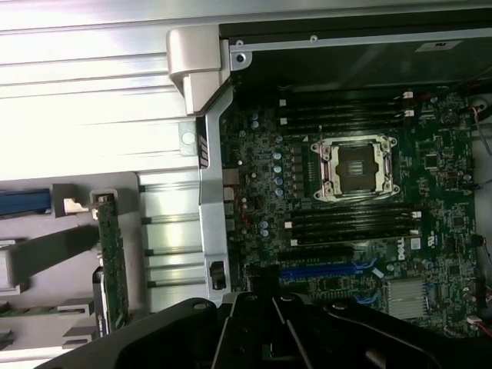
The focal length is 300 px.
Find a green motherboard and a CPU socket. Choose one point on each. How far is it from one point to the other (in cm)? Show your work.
Green motherboard: at (377, 236), depth ≈ 34.6 cm
CPU socket: at (356, 161), depth ≈ 34.8 cm
Offset in the image plane ≈ 8.9 cm
Depth offset = 34.8 - 34.6 = 0.2 cm
Total distance = √(offset in the image plane² + depth offset²) = √(8.9² + 0.2²) = 8.9 cm
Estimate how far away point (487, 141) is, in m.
0.36
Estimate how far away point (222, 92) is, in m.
0.21
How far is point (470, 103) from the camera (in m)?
0.36
